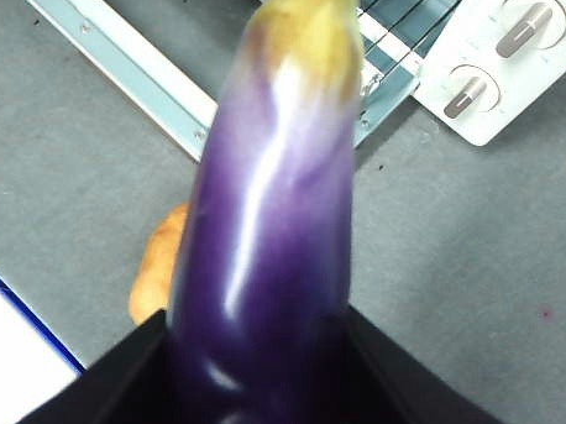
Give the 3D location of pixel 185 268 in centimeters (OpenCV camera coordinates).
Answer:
(-1.7, 1.0, 9.5)

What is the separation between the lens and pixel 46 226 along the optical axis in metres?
0.393

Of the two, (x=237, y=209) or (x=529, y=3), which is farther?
(x=529, y=3)

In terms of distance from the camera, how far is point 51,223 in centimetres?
39.4

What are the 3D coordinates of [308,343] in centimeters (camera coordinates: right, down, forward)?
(0.4, 2.1, 9.2)

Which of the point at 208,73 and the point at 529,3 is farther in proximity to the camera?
the point at 208,73

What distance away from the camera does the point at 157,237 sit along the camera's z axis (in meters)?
0.345

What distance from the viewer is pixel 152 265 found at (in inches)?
13.22

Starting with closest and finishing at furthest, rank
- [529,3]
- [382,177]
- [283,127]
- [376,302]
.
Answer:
[283,127], [529,3], [376,302], [382,177]

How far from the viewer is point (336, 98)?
0.092m

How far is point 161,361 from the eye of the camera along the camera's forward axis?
0.103 meters

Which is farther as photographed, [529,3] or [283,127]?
[529,3]

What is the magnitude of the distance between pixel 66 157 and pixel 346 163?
36.1 centimetres

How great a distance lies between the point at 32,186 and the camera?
15.77 inches

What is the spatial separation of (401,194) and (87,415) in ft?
1.243

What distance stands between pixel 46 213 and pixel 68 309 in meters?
0.073

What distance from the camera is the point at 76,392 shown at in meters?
0.085

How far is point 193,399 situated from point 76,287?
0.319 metres

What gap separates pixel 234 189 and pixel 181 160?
34.2cm

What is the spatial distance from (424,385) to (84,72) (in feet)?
1.358

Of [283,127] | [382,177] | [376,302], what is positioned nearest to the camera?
[283,127]

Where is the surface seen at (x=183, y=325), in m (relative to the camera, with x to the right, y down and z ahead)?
(-0.017, 0.019, 0.094)

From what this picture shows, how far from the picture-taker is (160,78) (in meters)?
0.407
